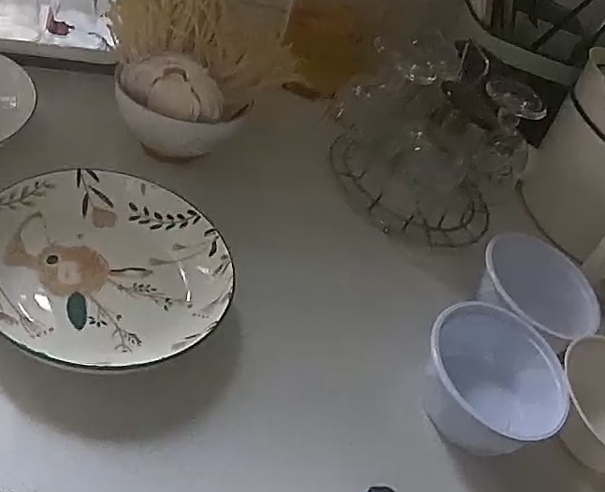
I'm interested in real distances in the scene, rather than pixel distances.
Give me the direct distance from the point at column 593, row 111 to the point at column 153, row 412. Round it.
Approximately 20 in.
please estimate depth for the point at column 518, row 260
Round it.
24 in, roughly.
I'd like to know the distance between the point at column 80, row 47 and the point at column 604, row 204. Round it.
roughly 21 in
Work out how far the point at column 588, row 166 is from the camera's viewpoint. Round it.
26 in, roughly.
